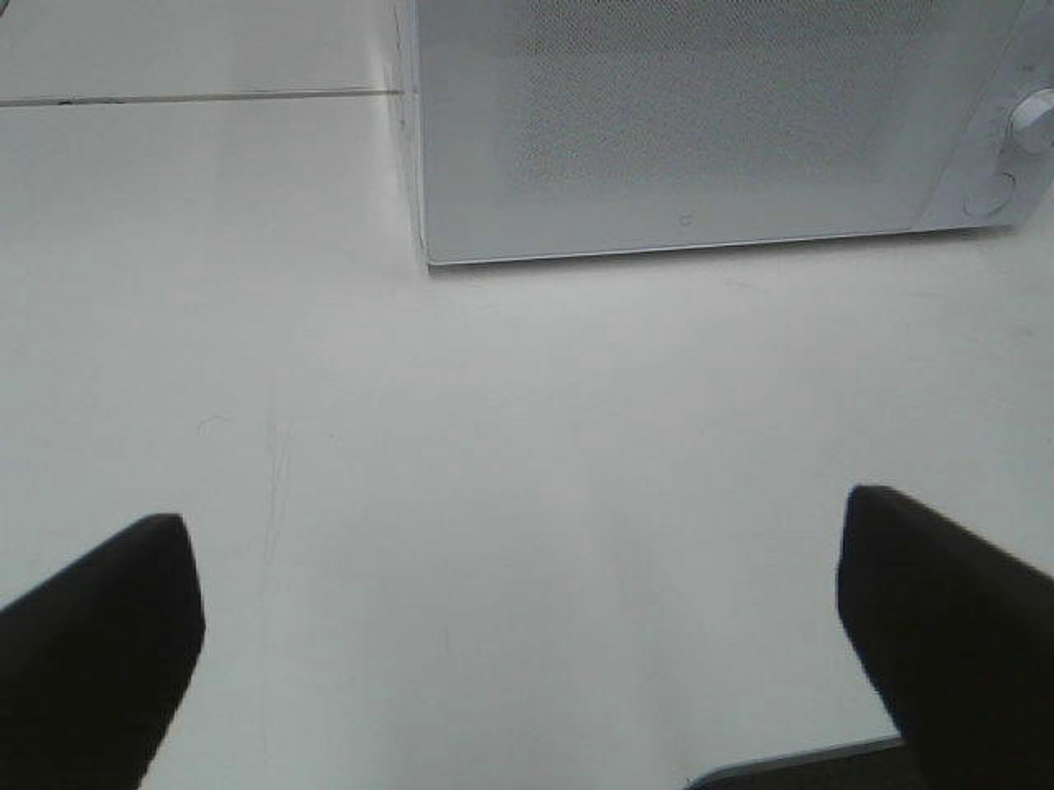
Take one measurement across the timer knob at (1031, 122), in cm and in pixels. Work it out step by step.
Real size ~ 3.9 cm
Edges: (1031, 94), (1031, 152)
Size in the image = 152 - 94 = 58 px
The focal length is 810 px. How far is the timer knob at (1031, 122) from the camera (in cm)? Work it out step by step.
Depth = focal length * real size / size in the image = 810 * 3.9 / 58 = 54.5 cm
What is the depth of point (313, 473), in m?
0.443
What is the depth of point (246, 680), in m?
0.366
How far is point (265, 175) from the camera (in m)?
0.624
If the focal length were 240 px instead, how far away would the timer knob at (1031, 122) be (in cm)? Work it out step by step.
Depth = focal length * real size / size in the image = 240 * 3.9 / 58 = 16.1 cm
